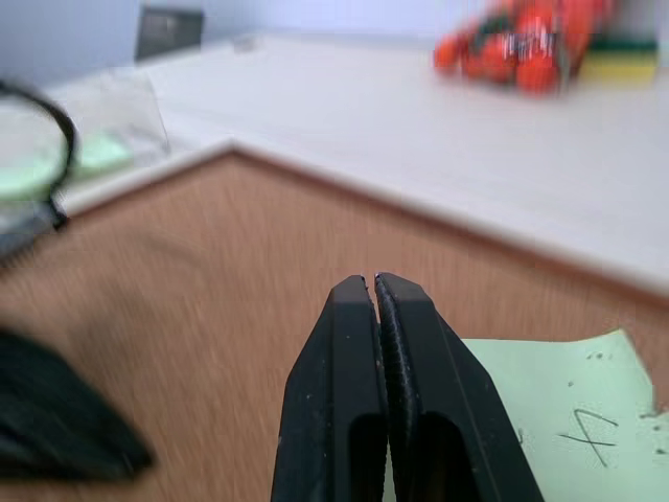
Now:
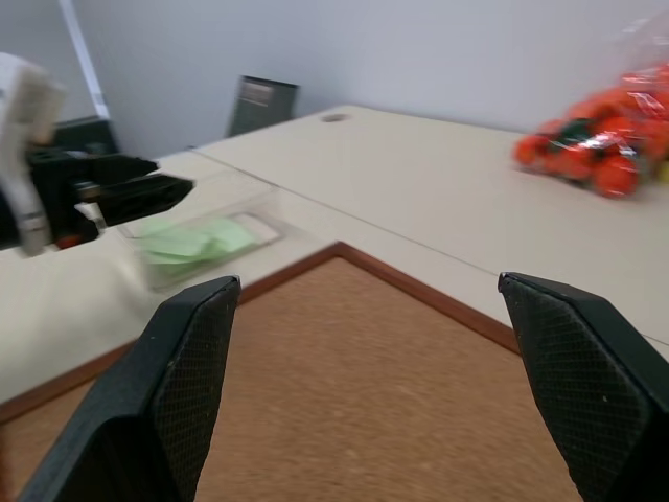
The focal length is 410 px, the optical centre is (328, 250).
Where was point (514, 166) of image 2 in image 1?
[434, 74]
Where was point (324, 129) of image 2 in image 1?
[233, 53]
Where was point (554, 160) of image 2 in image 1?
[474, 59]
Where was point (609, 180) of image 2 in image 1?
[530, 77]
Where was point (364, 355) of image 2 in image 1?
[247, 248]
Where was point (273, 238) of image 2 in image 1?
[154, 149]
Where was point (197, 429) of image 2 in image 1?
on the gripper
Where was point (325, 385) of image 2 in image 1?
[193, 283]
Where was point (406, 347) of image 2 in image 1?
[299, 236]
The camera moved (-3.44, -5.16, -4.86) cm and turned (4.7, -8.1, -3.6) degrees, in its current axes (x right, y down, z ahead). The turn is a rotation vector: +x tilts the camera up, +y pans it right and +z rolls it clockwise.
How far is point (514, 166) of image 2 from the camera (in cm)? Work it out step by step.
Match in image 1: (434, 74)
Lens distortion: small
Corrected for the turn = (434, 74) rotated by (-4.7, 8.1, 3.6) degrees = (504, 114)
Disparity in y = 114 - 166 = -52 px
Pixels from centre = 114 - 250 = -136 px
Depth = (focal length * move down - pixels from centre * move ahead) / disparity = (410 * (-5.16) - (-136) * (-4.86)) / (-52) = (-2115.6 - 660.96) / (-52) = -2776.56 / (-52) = 53.4 cm
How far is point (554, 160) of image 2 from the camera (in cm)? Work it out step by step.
Match in image 1: (474, 59)
Lens distortion: small
Corrected for the turn = (474, 59) rotated by (-4.7, 8.1, 3.6) degrees = (548, 99)
Disparity in y = 99 - 160 = -61 px
Pixels from centre = 99 - 250 = -151 px
Depth = (focal length * move down - pixels from centre * move ahead) / disparity = (410 * (-5.16) - (-151) * (-4.86)) / (-61) = (-2115.6 - 733.86) / (-61) = -2849.46 / (-61) = 46.7 cm
